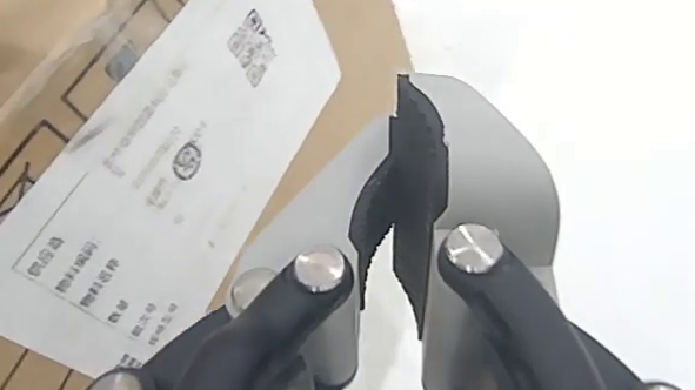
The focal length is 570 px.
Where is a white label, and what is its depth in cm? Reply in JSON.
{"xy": [167, 143], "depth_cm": 14.9}
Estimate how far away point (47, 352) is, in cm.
12.5
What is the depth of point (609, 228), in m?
0.231
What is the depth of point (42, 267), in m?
0.121
